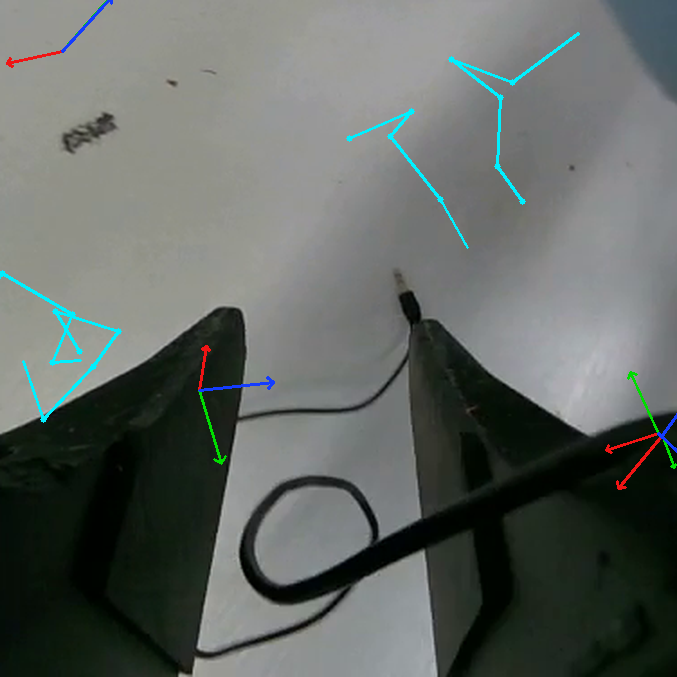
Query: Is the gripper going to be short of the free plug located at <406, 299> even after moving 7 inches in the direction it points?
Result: No.
